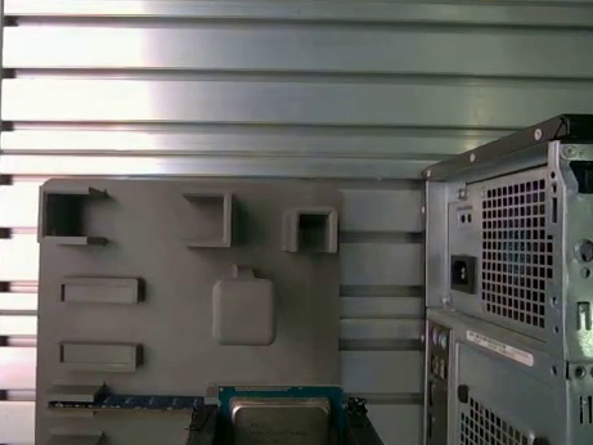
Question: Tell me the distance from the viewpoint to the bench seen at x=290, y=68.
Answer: It's 38.4 cm away.

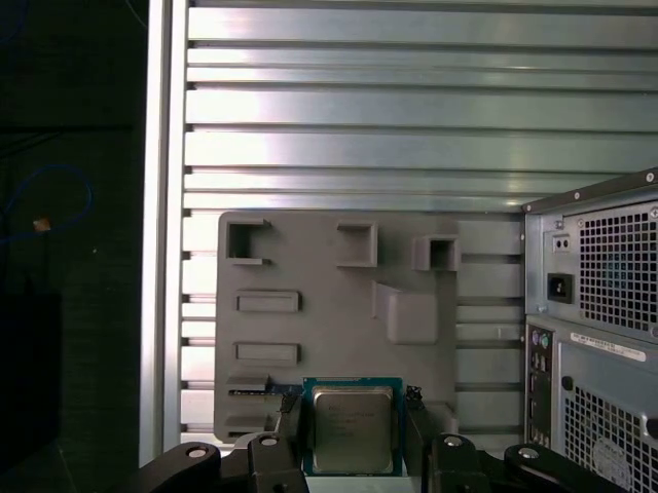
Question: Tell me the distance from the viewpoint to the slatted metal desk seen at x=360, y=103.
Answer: It's 38.1 cm away.

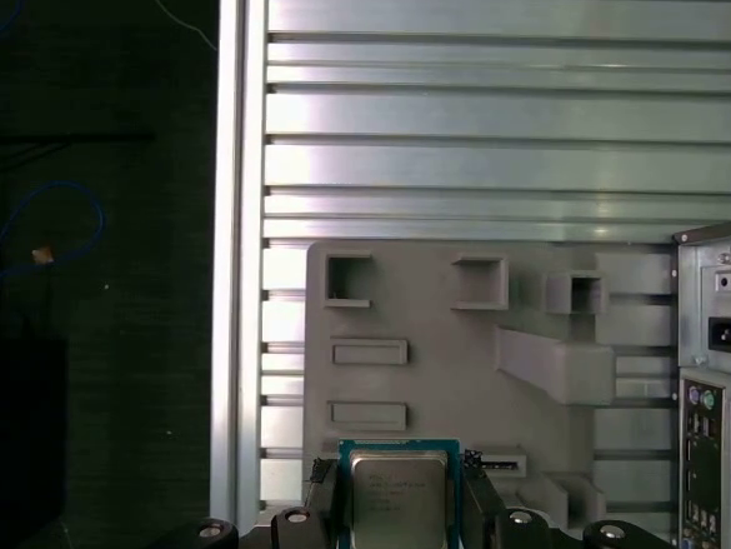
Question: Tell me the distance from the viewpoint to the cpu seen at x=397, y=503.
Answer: It's 14.7 cm away.

